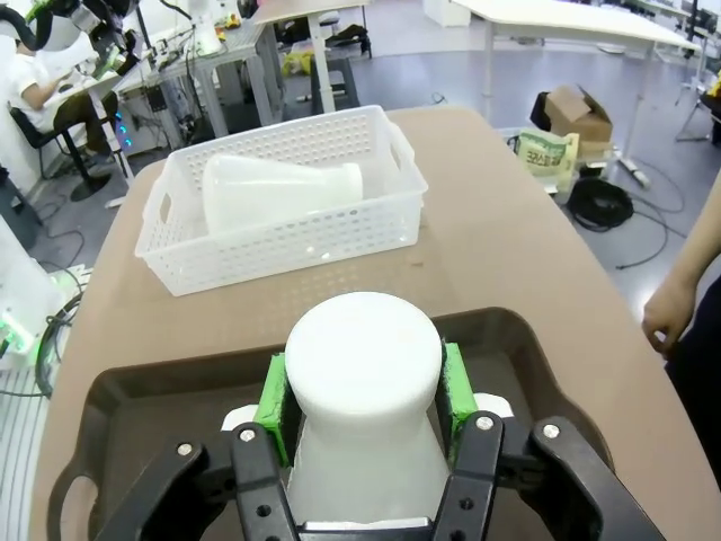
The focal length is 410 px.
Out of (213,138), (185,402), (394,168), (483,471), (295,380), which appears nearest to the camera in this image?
(483,471)

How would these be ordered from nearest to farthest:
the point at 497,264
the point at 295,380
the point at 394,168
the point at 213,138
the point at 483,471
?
1. the point at 483,471
2. the point at 295,380
3. the point at 497,264
4. the point at 394,168
5. the point at 213,138

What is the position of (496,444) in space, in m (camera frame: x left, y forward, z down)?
(-0.035, 0.096, 0.042)

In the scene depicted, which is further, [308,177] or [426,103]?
[426,103]

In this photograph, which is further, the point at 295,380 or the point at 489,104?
the point at 489,104

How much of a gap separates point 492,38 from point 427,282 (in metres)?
1.403

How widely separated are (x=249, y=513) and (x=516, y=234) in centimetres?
40.3

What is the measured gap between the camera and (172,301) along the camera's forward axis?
407 millimetres

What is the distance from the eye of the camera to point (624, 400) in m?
0.278

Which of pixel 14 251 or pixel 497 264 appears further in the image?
pixel 14 251

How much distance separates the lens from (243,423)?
0.359ft

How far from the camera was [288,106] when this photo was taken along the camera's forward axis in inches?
111.10

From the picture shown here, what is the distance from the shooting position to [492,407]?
11.7cm

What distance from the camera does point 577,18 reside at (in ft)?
4.223

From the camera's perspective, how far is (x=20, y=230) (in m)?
2.293

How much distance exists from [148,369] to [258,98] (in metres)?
2.022

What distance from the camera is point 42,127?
2.014 metres

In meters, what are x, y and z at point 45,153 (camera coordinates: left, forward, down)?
(2.836, 2.766, -1.127)

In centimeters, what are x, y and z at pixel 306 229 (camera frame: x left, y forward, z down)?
(5.1, 37.3, -4.6)

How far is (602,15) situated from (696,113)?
208.9cm

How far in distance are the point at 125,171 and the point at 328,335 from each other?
2.443 m

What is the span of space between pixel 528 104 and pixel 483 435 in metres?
3.000

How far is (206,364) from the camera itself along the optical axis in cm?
31.8
